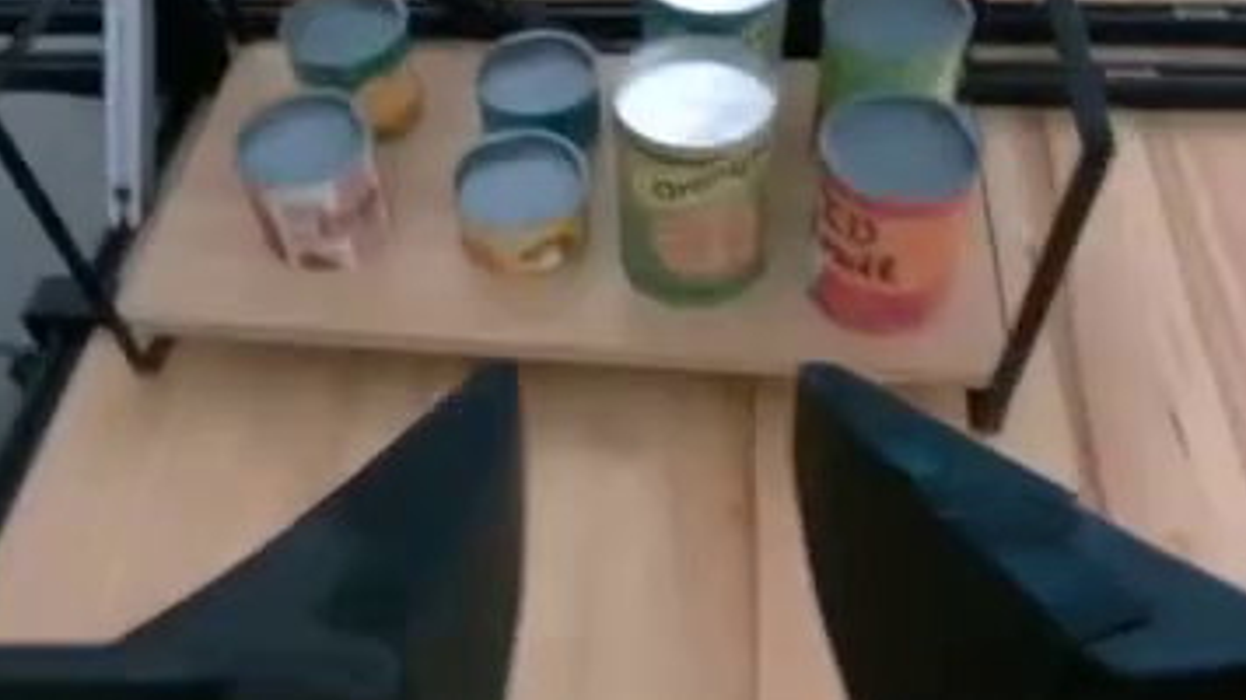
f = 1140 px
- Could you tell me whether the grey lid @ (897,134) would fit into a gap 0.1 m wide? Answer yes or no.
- Yes.
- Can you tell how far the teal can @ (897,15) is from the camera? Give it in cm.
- 51.2 cm.
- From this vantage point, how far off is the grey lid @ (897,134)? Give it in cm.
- 46.1 cm.
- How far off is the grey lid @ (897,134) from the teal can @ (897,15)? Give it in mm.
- 79 mm.
